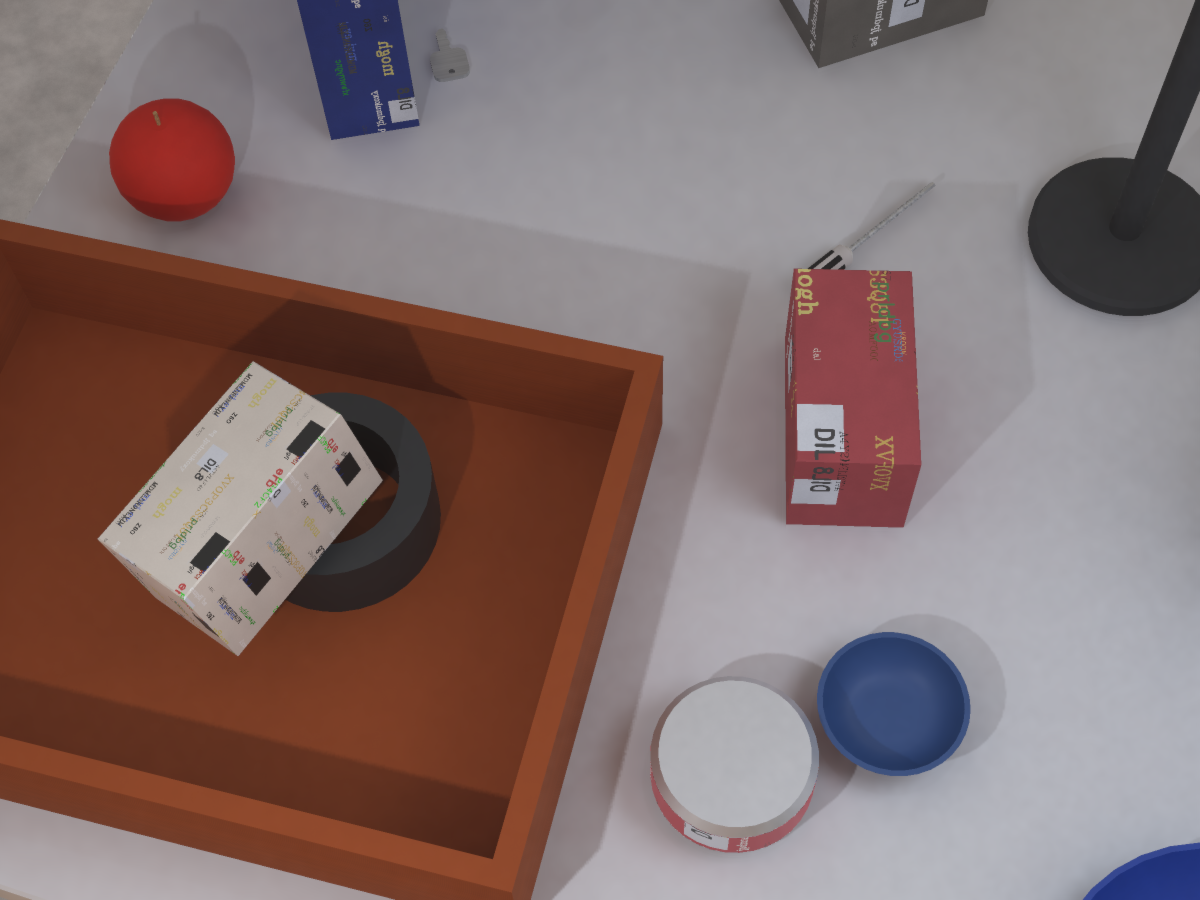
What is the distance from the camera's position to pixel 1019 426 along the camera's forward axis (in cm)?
101.7

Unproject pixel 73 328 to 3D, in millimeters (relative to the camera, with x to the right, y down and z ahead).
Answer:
(-315, -73, 1061)

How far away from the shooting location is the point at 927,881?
89.2 centimetres

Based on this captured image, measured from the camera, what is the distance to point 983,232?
42.63 inches

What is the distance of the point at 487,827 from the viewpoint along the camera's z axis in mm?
907

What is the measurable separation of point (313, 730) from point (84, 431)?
0.771 feet

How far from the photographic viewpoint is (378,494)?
3.287 feet

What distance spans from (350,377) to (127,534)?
21.2cm

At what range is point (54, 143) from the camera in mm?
2006

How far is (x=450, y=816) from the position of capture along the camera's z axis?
91.1 centimetres

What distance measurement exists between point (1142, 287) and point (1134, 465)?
0.11 m

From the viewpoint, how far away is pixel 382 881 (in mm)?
866

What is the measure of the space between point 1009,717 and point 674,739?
0.18 m

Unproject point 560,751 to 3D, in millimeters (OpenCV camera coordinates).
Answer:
(-20, 150, 884)

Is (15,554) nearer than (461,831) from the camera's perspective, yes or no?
No

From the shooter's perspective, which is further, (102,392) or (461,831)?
(102,392)

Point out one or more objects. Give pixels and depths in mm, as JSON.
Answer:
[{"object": "box", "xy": [851, 398], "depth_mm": 942}, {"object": "bowl", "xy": [893, 704], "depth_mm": 933}]
